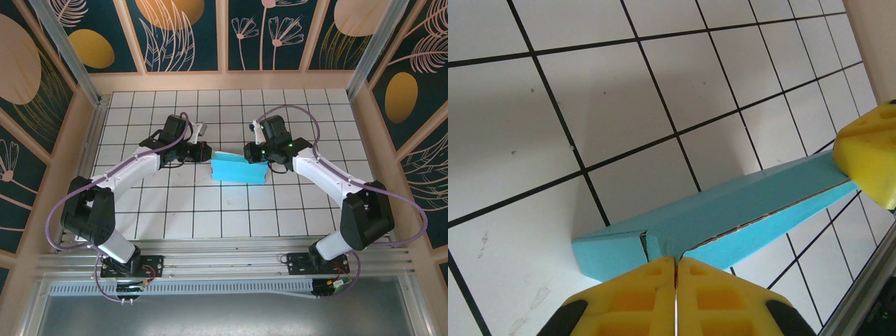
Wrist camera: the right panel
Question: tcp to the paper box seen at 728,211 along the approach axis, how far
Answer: Around 2.9 cm.

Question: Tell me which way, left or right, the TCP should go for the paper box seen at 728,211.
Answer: Right.

